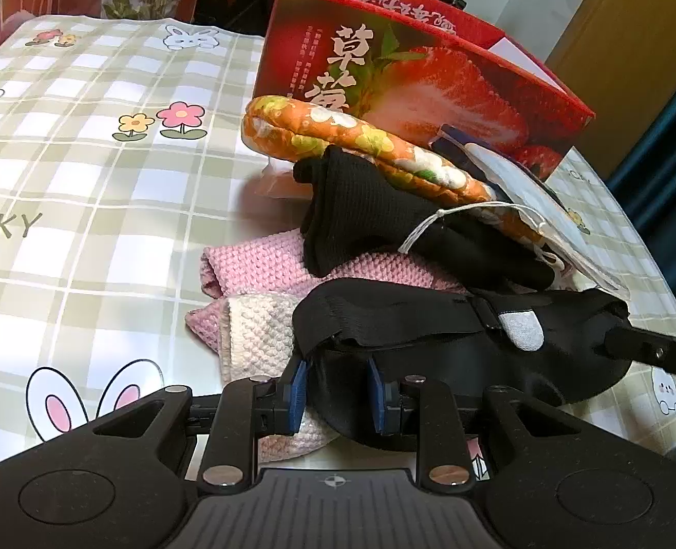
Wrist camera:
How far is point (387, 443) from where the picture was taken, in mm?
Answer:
About 141 millimeters.
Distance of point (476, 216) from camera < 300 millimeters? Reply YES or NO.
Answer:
YES.
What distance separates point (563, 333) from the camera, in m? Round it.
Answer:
About 0.20 meters.
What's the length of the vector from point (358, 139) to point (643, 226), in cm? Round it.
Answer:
About 94 centimeters.
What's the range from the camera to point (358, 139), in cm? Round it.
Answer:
About 18 centimeters.
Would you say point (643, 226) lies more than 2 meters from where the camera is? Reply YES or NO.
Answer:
NO.
